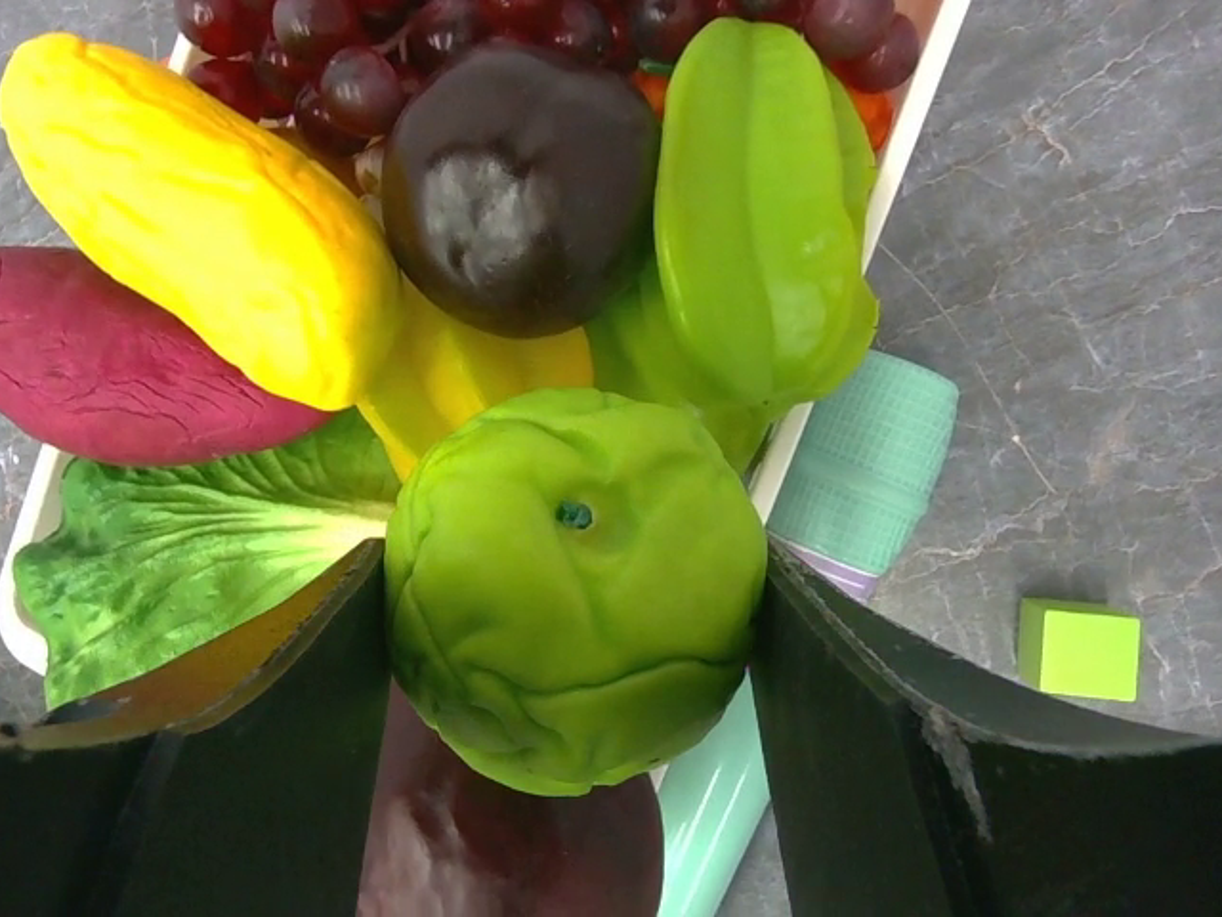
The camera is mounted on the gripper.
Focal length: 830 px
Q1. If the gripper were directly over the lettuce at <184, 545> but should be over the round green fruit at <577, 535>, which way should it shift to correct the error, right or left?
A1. right

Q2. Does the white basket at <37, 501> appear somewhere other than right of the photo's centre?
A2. yes

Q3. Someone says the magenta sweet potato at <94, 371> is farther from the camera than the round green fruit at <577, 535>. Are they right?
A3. yes

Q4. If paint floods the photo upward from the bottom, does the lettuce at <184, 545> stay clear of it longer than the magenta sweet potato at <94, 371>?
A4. no

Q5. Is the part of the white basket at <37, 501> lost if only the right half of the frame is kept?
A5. yes

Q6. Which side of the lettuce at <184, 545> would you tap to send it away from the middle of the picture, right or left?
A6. right

